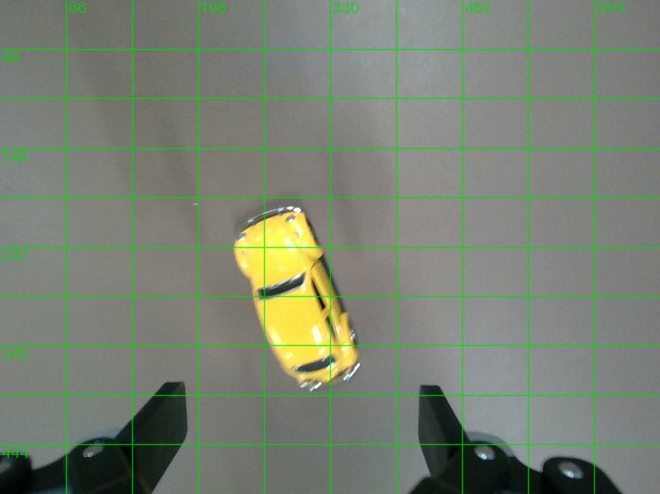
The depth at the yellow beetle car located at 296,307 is 219 millimeters.
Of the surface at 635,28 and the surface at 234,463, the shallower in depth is the surface at 635,28.
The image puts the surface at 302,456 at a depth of 272 millimeters.
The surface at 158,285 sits 259 millimeters from the camera.
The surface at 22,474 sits 99 millimeters from the camera.
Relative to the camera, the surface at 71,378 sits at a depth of 278 millimeters.
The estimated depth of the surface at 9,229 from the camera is 261 millimeters.
